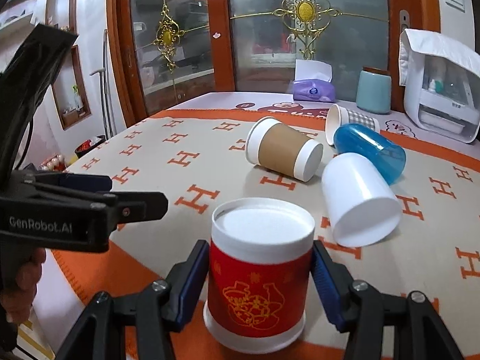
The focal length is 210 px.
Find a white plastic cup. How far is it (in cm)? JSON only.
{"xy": [364, 209], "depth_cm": 15.5}
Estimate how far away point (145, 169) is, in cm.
32.0
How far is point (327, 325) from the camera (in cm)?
12.5
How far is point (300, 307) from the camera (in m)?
0.104
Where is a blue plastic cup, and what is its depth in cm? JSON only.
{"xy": [352, 138], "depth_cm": 26.5}
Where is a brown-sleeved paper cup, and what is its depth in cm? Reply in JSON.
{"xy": [278, 147], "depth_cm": 25.0}
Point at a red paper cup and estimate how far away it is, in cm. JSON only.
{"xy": [262, 239], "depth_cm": 8.9}
